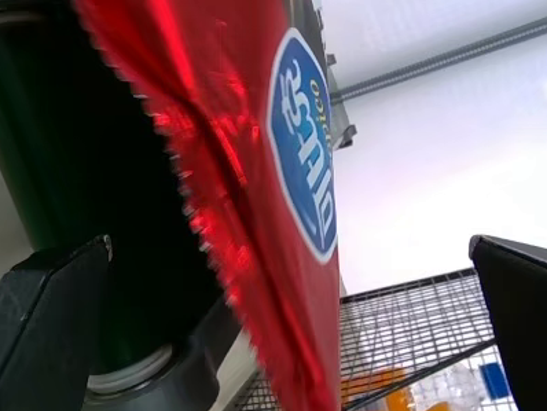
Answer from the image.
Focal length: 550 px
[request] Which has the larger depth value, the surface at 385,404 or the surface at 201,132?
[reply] The surface at 385,404.
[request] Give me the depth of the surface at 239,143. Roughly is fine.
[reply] 3 inches.
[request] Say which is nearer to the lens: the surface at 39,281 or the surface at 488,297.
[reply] The surface at 39,281.
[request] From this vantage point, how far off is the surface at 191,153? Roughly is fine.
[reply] 3 inches.
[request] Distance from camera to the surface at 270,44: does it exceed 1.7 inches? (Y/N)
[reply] Y.
